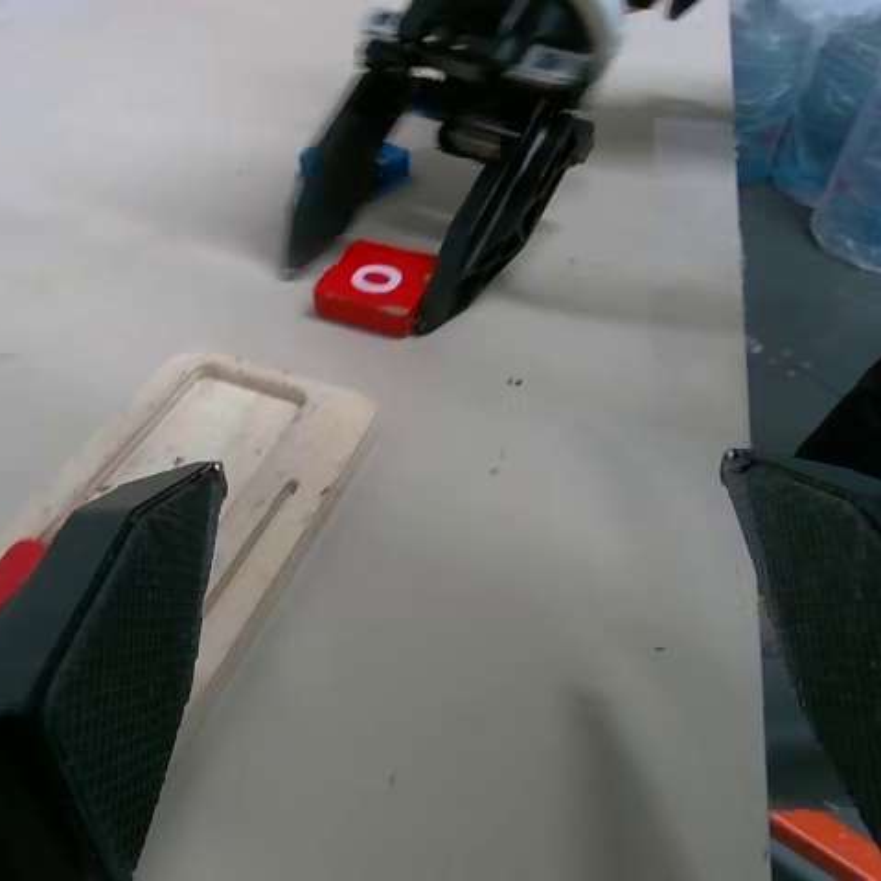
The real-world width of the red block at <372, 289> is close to 3.0 cm.
